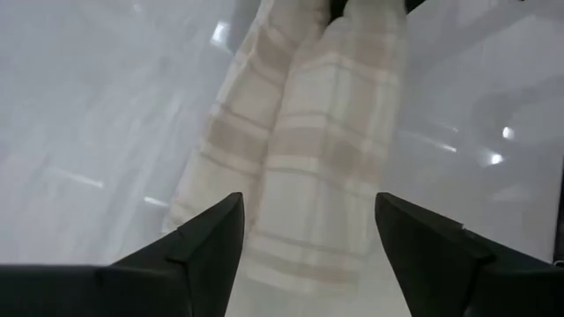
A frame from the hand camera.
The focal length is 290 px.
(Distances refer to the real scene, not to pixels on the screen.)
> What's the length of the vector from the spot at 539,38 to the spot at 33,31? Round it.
approximately 50 cm
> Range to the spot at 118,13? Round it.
approximately 21 cm
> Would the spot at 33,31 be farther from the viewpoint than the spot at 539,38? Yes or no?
no
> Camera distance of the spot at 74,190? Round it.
approximately 19 cm
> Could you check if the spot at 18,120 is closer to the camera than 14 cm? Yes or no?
no
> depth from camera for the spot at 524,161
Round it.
approximately 31 cm
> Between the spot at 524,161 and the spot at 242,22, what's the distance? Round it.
approximately 32 cm
